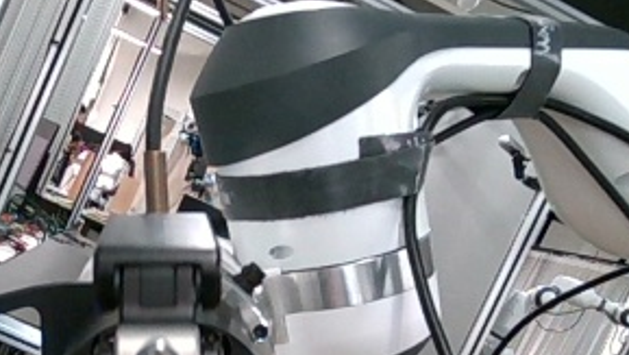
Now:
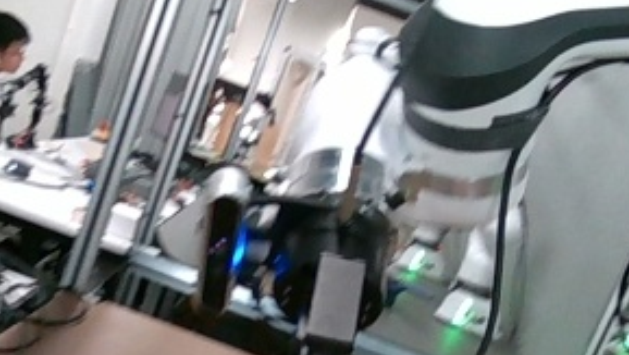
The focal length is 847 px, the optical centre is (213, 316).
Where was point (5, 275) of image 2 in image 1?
out of view
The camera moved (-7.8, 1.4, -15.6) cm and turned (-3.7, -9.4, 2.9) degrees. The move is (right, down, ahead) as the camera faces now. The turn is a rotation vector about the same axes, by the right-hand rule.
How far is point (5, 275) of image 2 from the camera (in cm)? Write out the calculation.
In image 1: out of view, so can't triangulate
Depth by eye: about 143.3 cm
